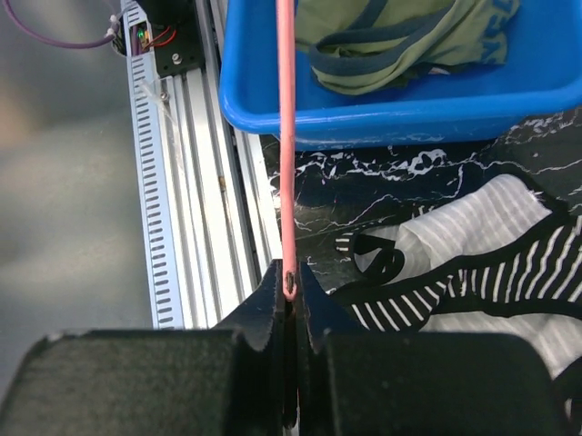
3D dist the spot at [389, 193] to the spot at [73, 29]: 55.3 centimeters
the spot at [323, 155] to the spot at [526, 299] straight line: 25.7 centimeters
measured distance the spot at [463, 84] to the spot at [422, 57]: 7.3 centimeters
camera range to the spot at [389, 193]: 39.8 centimeters
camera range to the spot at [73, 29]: 55.5 centimeters
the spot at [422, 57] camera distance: 36.3 centimeters
